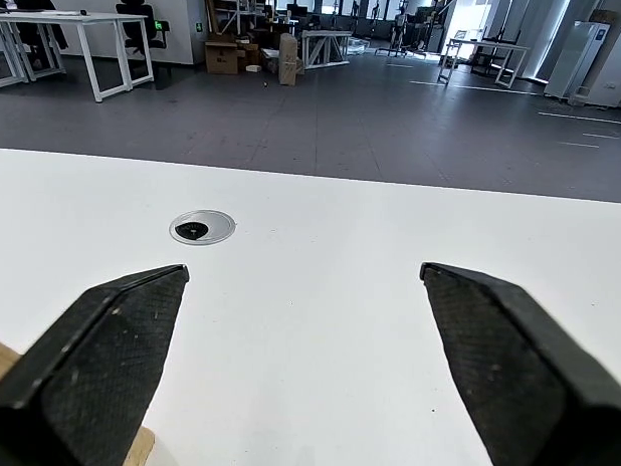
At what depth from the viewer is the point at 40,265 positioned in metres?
0.234

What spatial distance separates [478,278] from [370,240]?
23.3 cm

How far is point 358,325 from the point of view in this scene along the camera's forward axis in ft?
0.717

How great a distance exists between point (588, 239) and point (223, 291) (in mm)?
405

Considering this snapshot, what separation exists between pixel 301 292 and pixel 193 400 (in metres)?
0.106

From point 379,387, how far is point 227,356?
96 millimetres

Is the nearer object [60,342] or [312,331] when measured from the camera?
[60,342]

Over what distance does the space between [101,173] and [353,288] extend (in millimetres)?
329

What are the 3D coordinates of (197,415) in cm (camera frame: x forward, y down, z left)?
(15.9, 9.9, 6.1)

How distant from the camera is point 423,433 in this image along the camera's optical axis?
16.2cm

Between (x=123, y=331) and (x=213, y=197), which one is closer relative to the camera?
(x=123, y=331)

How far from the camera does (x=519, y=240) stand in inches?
13.20

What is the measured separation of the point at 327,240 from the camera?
302 mm

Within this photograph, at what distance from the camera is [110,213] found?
11.98 inches

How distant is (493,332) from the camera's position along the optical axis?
0.064 m

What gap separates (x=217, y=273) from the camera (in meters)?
0.248

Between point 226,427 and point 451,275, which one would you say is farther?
point 226,427

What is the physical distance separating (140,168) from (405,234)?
0.332 metres

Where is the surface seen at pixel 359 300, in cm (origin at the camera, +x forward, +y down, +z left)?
(23.8, 5.4, -3.9)

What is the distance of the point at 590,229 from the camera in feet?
1.211

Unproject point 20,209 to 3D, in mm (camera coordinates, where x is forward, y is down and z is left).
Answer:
(296, -23, 284)

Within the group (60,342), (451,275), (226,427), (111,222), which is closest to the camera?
(60,342)

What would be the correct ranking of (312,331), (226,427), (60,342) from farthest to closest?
(312,331) > (226,427) > (60,342)
